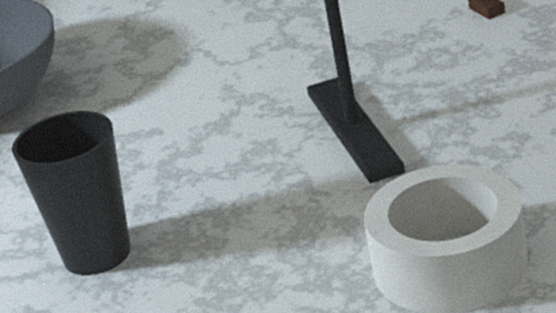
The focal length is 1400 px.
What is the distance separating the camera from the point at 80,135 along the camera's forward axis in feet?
3.446

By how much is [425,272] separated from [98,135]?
276 mm

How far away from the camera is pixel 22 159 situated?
99.8cm

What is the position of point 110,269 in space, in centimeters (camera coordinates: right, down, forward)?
(-12.4, 8.4, 104.9)

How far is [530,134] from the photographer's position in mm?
1102

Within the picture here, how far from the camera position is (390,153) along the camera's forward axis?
1.092m

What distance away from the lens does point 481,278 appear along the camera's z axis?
922mm

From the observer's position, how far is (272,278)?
3.291 feet

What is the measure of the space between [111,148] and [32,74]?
0.865ft

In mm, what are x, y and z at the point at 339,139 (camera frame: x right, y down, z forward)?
(50, -14, 1143)

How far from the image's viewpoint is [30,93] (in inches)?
50.06

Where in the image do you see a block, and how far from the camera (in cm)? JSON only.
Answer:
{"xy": [487, 5], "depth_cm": 127.7}

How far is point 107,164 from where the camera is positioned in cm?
100.7

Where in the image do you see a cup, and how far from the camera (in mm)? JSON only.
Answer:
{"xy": [77, 188], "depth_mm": 999}
